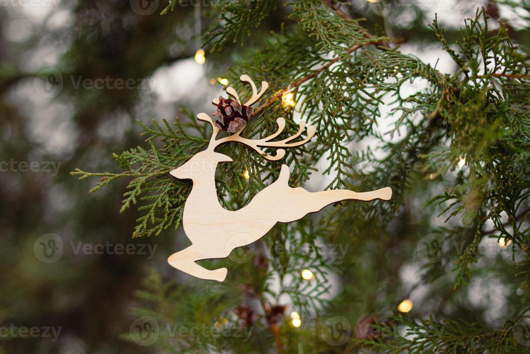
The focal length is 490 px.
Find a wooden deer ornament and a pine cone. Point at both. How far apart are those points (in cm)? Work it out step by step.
Wooden deer ornament: pixel (260, 210), depth: about 20.8 cm
Pine cone: pixel (232, 115), depth: about 22.4 cm
Offset in the image plane: about 4.5 cm
Depth offset = 22.4 - 20.8 = 1.6 cm
Total distance = sqrt(offset in the image plane^2 + depth offset^2) = sqrt(4.5^2 + 1.6^2) = 4.8 cm
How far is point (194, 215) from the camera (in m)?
0.207
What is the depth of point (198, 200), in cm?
20.9
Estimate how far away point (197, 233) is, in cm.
20.6
